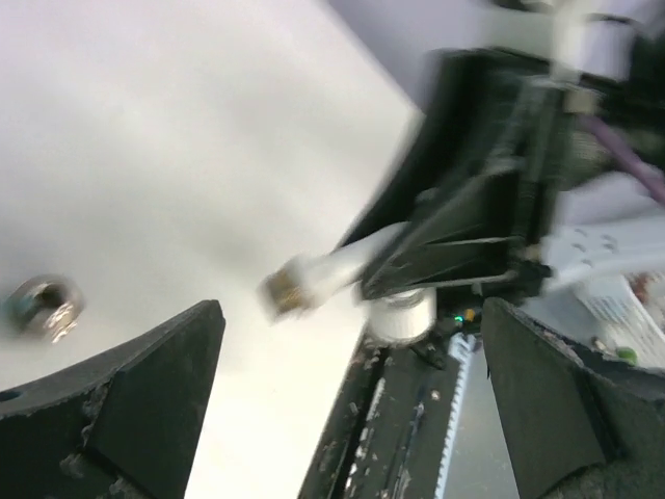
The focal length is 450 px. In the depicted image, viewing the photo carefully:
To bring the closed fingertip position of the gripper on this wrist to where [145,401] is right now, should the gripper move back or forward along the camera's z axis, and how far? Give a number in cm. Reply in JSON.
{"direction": "back", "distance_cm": 5.3}

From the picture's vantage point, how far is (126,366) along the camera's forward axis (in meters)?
0.091

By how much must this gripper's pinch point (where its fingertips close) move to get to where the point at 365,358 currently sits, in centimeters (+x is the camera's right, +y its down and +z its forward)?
(2.9, 9.8, 33.2)

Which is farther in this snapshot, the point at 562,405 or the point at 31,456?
the point at 562,405

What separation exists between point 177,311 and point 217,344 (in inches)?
9.53

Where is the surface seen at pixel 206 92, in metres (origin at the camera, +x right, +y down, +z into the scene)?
(-0.125, -0.157, 0.455)

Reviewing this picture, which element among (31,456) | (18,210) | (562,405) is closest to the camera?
(31,456)

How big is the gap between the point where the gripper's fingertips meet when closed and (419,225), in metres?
0.076

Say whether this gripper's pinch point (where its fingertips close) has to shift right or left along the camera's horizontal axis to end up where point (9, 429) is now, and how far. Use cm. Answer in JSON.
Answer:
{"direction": "left", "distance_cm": 4.8}

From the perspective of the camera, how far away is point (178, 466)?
0.113m

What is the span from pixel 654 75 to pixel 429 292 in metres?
0.153

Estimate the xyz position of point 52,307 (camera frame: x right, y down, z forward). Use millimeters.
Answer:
(-168, 35, 278)

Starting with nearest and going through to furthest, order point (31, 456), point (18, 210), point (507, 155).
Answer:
point (31, 456) → point (507, 155) → point (18, 210)

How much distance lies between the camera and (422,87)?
2.338ft

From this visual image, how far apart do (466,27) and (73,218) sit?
1.827ft

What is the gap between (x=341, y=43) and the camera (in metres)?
0.624

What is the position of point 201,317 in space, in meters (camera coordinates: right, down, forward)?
(-0.037, 0.019, 0.129)

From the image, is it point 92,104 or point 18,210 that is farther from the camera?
point 92,104

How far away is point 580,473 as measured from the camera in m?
0.081

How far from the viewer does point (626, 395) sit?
0.069 meters

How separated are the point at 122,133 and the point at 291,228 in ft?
0.572

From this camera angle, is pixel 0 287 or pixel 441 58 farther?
pixel 0 287

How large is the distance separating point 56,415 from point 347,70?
610 millimetres

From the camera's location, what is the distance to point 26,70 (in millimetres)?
356

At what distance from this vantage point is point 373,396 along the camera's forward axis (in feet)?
1.511

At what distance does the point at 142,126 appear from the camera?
0.400m

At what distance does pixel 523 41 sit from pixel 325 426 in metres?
0.354
